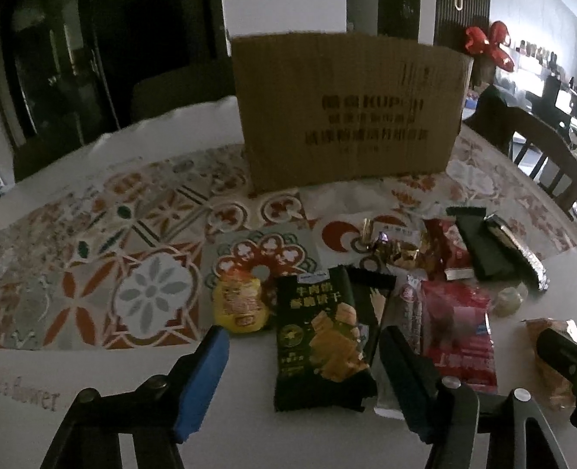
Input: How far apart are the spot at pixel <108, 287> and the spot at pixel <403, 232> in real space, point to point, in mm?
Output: about 257 mm
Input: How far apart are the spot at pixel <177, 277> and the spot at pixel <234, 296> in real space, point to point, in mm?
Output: about 67 mm
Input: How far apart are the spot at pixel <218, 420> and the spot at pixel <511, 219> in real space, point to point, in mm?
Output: about 331 mm
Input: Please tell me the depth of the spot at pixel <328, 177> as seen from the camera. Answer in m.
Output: about 0.264 m
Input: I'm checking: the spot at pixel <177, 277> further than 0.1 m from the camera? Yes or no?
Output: yes
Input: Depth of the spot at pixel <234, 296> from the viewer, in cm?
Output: about 16.0 cm
